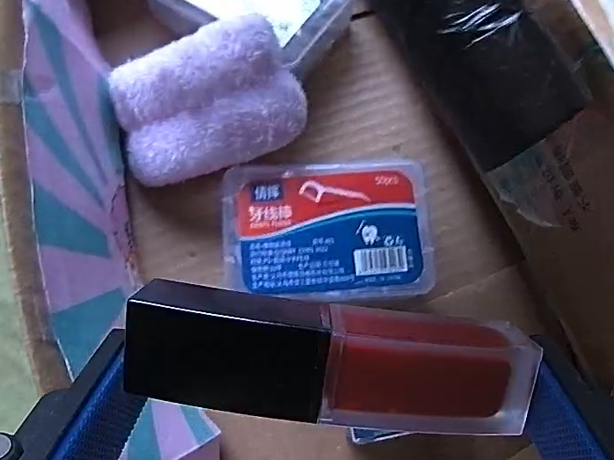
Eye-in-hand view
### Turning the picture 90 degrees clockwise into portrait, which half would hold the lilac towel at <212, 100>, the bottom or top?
Top

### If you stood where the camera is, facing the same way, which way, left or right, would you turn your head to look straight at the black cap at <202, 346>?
Left

